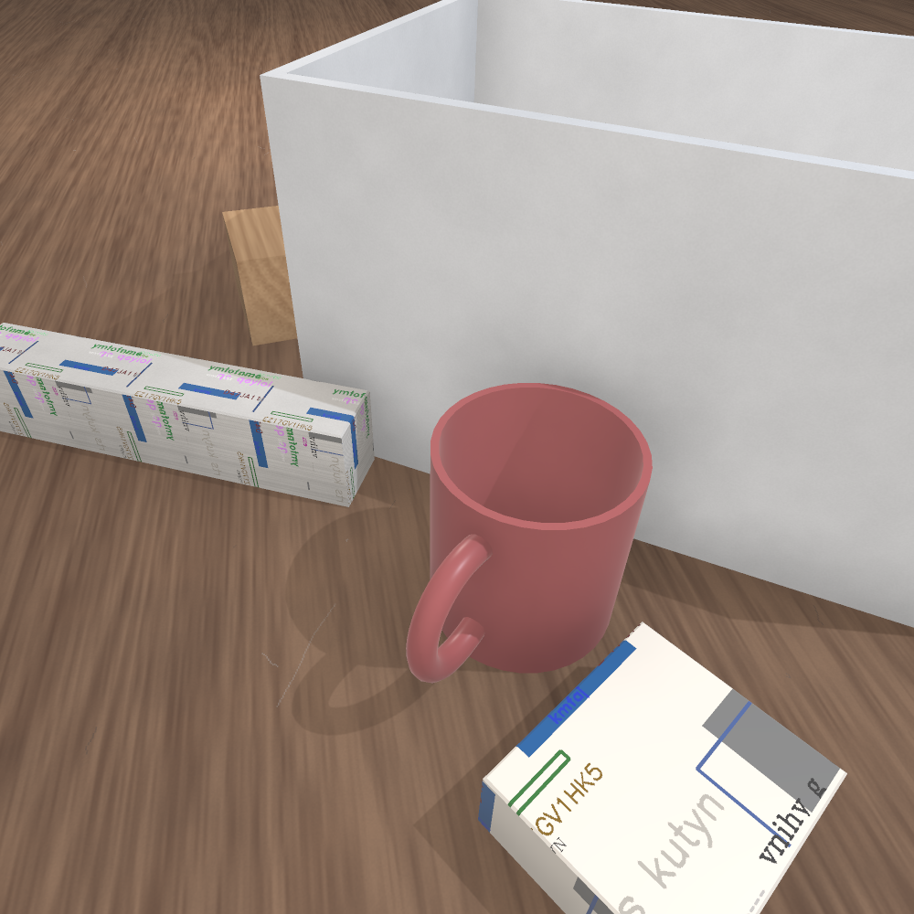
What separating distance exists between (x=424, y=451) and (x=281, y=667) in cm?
12.1

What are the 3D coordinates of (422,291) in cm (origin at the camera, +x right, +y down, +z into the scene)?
(-1.4, -6.6, 28.6)

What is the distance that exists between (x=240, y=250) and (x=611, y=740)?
322 mm

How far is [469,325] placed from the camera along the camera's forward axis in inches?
11.32

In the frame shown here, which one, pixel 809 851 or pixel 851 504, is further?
pixel 851 504

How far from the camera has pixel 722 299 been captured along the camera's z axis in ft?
0.785

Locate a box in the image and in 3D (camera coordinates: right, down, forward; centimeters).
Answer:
(656, 791), at (5.8, 9.7, 20.9)

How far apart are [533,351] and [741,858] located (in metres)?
0.181

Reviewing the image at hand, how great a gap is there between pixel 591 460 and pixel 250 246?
0.244 meters

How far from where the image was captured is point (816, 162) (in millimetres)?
205

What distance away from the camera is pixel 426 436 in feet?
1.104

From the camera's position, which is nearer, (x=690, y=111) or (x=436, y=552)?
(x=436, y=552)

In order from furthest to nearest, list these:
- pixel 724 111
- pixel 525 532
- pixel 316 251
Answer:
pixel 724 111 → pixel 316 251 → pixel 525 532

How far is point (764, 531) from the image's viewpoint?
29.2 centimetres

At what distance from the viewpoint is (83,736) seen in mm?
249

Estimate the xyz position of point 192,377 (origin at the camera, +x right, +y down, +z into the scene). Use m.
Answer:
(-0.123, -0.037, 0.332)

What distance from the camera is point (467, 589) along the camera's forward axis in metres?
0.251

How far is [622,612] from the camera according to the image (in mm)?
293
